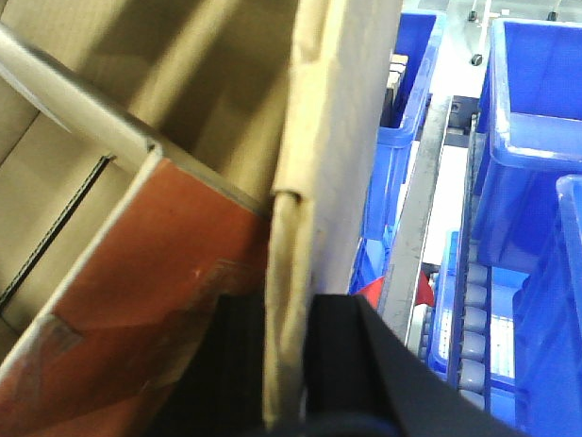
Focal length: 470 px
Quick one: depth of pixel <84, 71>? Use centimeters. Estimated at 31 centimeters.
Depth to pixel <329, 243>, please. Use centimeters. Roughly 12 centimeters.
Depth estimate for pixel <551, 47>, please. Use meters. 0.73 meters.
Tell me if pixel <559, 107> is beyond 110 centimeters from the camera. No
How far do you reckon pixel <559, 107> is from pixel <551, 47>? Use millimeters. It's about 111 millimeters.
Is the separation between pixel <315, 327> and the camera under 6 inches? Yes
